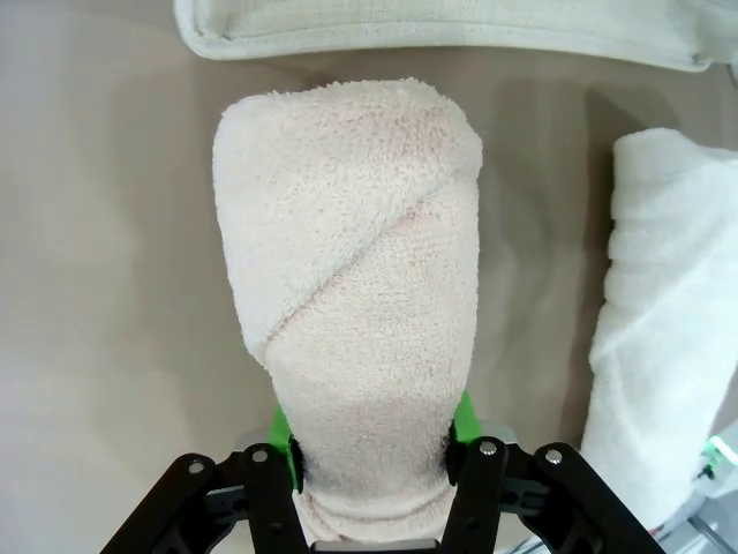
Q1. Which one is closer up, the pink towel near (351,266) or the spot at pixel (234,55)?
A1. The pink towel near (351,266) is in front.

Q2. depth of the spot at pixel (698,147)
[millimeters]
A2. 121 mm or so.

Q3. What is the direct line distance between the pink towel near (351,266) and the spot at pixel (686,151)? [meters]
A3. I'd say 0.136 m.

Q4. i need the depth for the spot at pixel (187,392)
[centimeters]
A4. Estimated at 16.6 cm.

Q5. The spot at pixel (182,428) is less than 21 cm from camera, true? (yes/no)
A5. yes

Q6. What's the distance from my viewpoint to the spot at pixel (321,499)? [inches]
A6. About 5.0 in.

